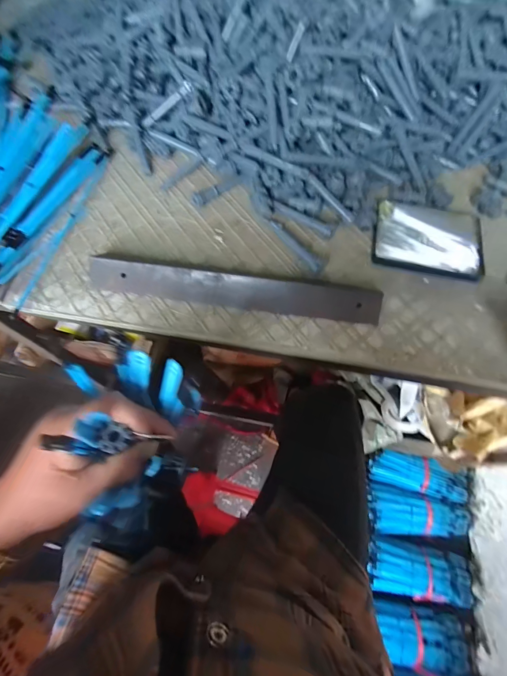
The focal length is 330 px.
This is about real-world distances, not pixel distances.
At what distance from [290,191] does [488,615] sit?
1.134 meters

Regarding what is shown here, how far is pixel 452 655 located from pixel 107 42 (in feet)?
4.663

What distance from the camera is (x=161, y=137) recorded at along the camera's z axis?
0.432 metres

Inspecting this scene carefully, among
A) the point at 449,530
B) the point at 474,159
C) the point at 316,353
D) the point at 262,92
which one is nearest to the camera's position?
the point at 316,353

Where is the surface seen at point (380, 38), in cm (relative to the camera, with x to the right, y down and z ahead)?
(16.6, -39.0, 42.5)

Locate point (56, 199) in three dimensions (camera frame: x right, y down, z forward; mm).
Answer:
(-236, -166, 392)

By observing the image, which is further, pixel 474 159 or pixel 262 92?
pixel 474 159

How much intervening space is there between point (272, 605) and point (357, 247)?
377mm

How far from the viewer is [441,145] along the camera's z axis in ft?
1.509

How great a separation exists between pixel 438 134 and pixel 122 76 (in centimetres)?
44.1

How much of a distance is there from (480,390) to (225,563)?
0.332 meters

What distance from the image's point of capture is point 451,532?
0.891m

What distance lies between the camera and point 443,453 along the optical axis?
82.3cm

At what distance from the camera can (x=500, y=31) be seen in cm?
44.9

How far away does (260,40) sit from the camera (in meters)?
0.418

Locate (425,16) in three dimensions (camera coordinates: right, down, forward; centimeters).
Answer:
(24.2, -45.3, 46.1)

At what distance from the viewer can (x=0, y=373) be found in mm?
1048

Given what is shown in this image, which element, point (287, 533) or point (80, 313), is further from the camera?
point (287, 533)

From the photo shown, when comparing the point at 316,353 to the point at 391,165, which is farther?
the point at 391,165

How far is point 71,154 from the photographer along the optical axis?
15.65 inches

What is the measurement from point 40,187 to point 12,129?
0.058 metres

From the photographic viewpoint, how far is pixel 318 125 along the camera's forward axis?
0.401 m

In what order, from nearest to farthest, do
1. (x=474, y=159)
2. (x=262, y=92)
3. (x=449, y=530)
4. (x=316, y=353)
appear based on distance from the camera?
(x=316, y=353)
(x=262, y=92)
(x=474, y=159)
(x=449, y=530)
